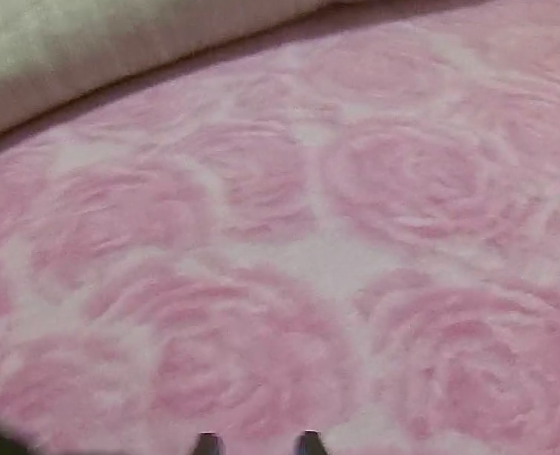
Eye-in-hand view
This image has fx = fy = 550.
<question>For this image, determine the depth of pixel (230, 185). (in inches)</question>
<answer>About 13.6 in.</answer>
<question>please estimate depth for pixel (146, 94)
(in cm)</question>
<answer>About 44.8 cm.</answer>
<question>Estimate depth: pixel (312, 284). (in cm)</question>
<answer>About 28.4 cm.</answer>
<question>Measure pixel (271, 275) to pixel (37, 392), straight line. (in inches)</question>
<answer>About 5.4 in.</answer>
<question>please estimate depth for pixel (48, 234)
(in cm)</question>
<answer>About 34.7 cm.</answer>
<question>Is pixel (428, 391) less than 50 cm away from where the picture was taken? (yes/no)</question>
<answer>Yes.</answer>
